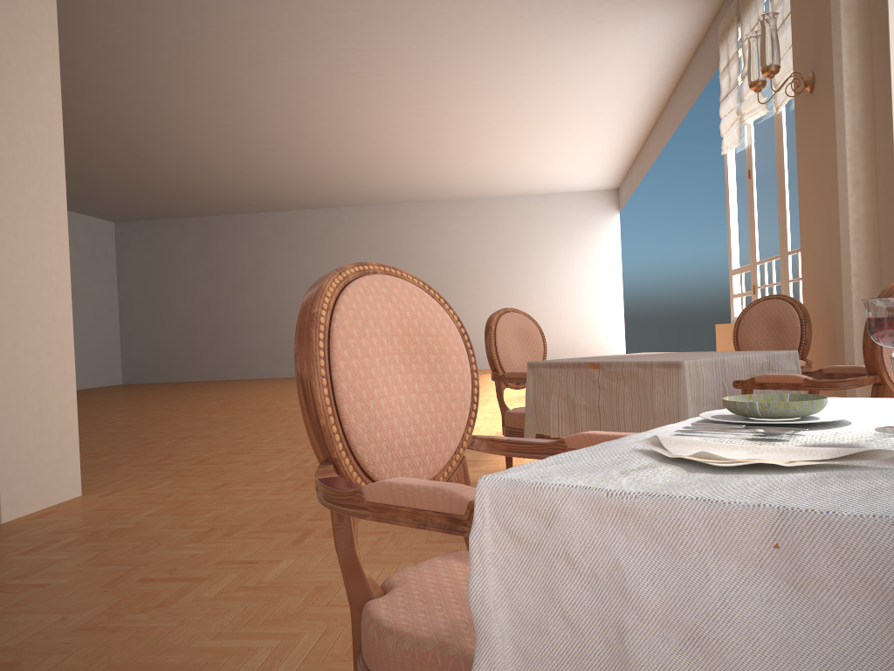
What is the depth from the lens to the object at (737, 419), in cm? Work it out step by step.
Edge pixels: (700, 417), (845, 416)
Actual size parallel to the image plane ≈ 17.4 cm
Size in the image = √((845 − 700)² + (417 − 416)²) = 145 px
Focal length ≈ 770 px
Distance from the camera = focal length × actual size / size in the image = 770 × 17.4 / 145 = 92.4 cm
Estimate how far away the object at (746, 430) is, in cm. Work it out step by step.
Edge pixels: (682, 428), (800, 432)
Actual size parallel to the image plane ≈ 12.7 cm
Size in the image = √((800 − 682)² + (432 − 428)²) = 118 px
Distance from the camera = focal length × actual size / size in the image = 770 × 12.7 / 118 = 82.9 cm
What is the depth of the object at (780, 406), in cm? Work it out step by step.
Edge pixels: (723, 403), (827, 403)
Actual size parallel to the image plane ≈ 12.4 cm
Size in the image = 827 − 723 = 104 px
Distance from the camera = focal length × actual size / size in the image = 770 × 12.4 / 104 = 91.8 cm
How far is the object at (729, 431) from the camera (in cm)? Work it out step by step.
Edge pixels: (682, 429), (794, 435)
Actual size parallel to the image plane ≈ 11.8 cm
Size in the image = √((794 − 682)² + (435 − 429)²) = 112 px
Distance from the camera = focal length × actual size / size in the image = 770 × 11.8 / 112 = 81.1 cm
